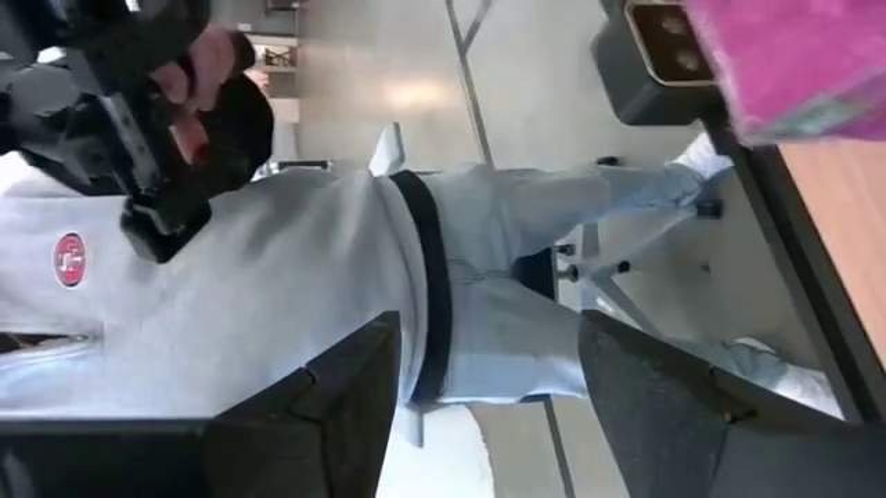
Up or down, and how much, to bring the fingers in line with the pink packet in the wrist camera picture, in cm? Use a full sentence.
In the gripper frame, the vertical correction needed to align with the pink packet is 6.0 cm up.
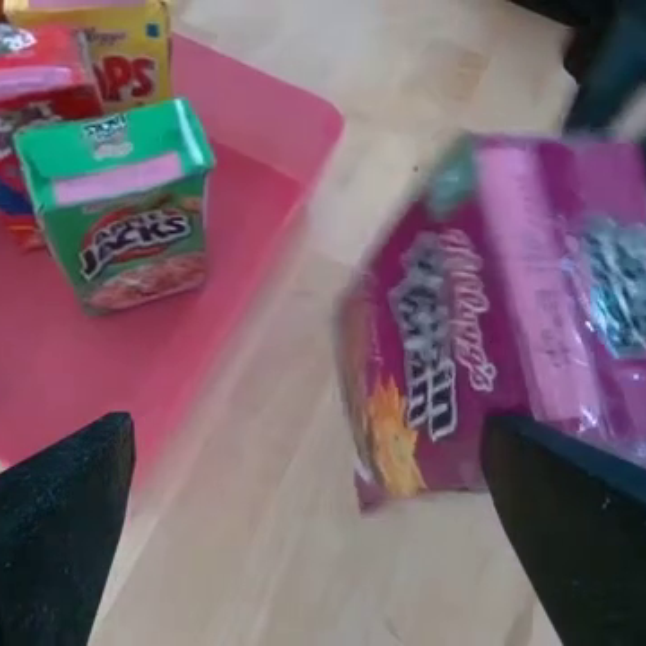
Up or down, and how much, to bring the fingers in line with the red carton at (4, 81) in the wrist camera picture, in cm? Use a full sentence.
In the gripper frame, the vertical correction needed to align with the red carton at (4, 81) is 7.1 cm up.
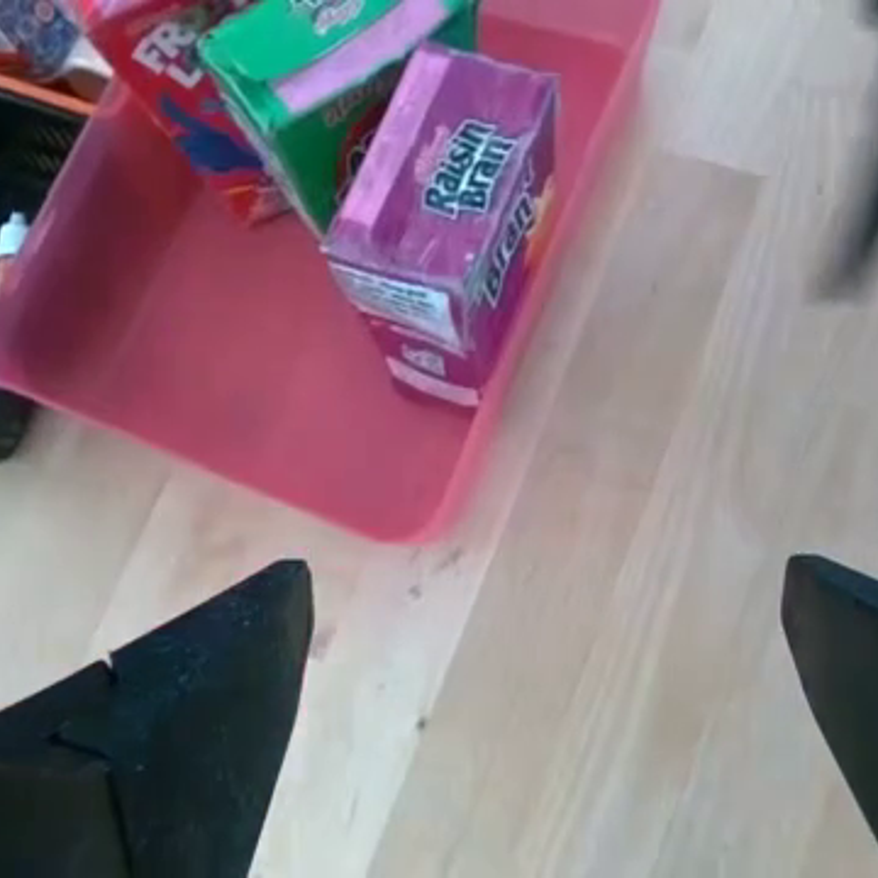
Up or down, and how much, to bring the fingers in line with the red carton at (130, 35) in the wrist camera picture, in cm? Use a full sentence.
In the gripper frame, the vertical correction needed to align with the red carton at (130, 35) is 9.3 cm up.
